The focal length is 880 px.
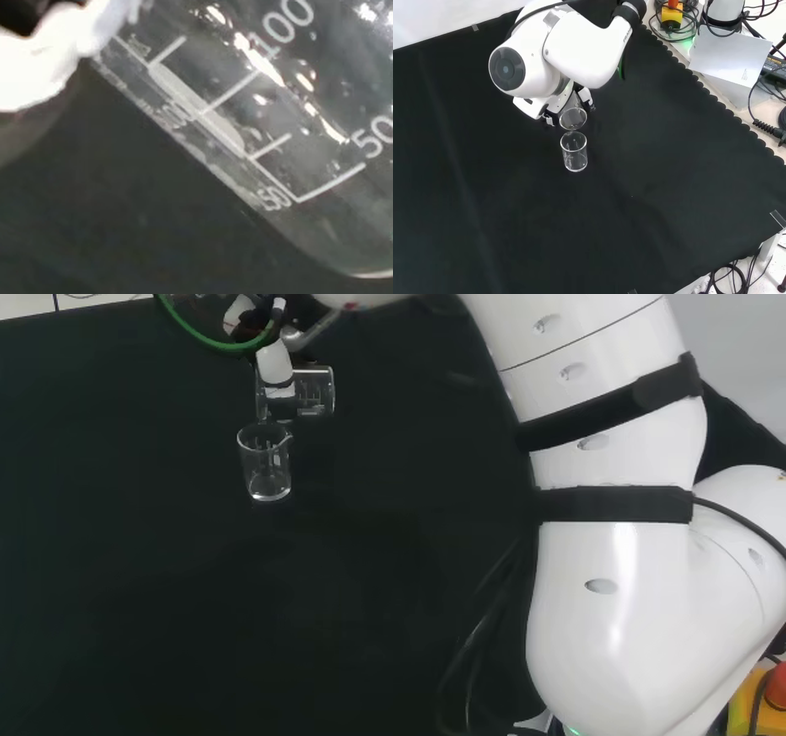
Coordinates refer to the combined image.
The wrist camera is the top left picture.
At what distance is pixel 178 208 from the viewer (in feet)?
0.95

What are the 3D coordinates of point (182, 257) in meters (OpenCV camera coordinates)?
(-0.004, 0.036, 0.289)

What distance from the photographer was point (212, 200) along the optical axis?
0.968ft

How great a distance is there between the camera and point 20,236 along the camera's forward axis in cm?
27.4

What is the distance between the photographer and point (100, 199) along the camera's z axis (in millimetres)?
284

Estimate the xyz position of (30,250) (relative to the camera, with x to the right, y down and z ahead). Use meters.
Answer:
(-0.052, 0.033, 0.275)

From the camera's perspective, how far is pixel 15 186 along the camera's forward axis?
27.7 cm

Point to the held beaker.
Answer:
(375, 68)

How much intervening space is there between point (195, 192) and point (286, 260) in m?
0.04

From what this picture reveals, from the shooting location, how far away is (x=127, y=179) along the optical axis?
288 millimetres

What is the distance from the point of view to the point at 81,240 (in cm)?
28.0

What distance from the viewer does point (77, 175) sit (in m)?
0.28
